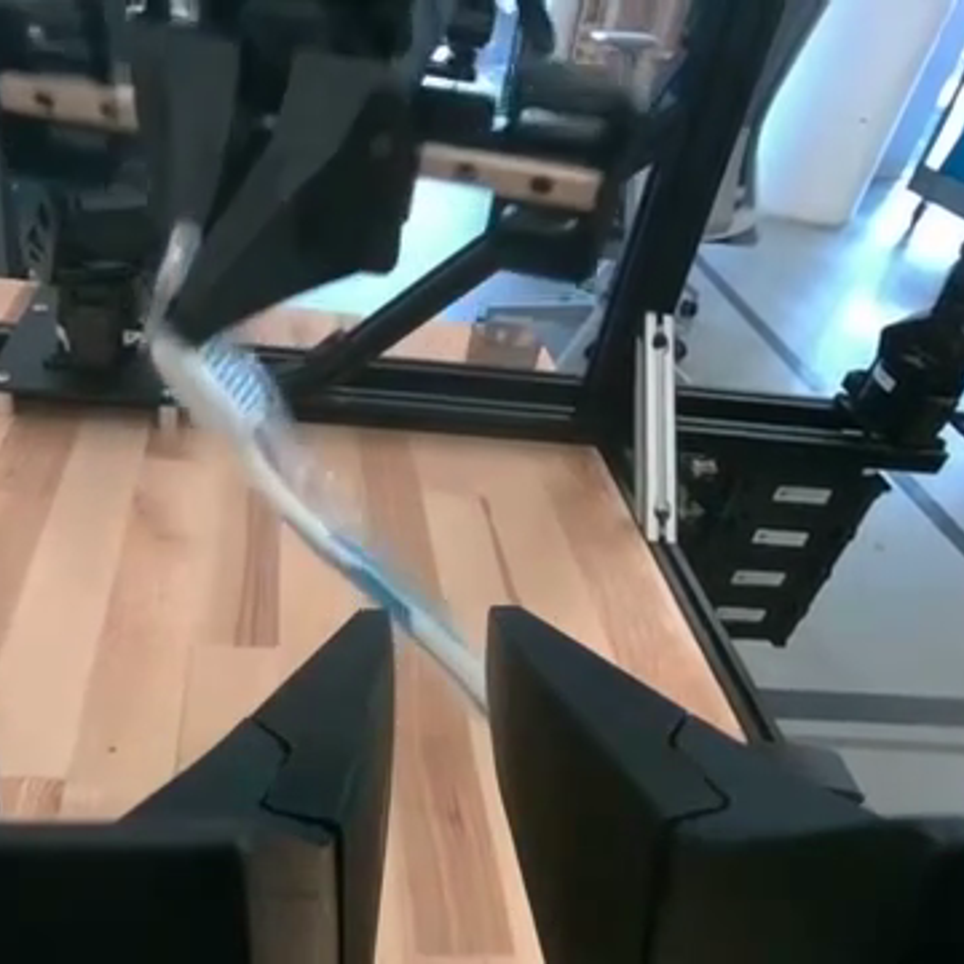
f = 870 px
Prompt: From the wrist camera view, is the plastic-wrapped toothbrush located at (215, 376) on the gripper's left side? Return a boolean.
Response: True

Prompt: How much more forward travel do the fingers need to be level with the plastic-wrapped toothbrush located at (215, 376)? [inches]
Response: 3.7

